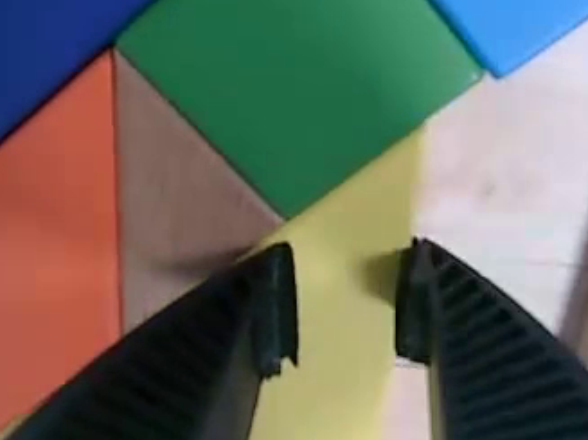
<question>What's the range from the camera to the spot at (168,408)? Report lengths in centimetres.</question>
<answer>~9.6 cm</answer>
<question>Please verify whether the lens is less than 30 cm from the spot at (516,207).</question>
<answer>yes</answer>
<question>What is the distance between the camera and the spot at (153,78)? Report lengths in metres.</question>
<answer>~0.114 m</answer>
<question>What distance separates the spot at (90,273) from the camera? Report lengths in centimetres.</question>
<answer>~13.7 cm</answer>
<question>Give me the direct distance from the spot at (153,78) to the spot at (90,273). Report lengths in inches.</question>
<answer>~1.5 in</answer>
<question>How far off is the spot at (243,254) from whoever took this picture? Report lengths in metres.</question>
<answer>~0.130 m</answer>
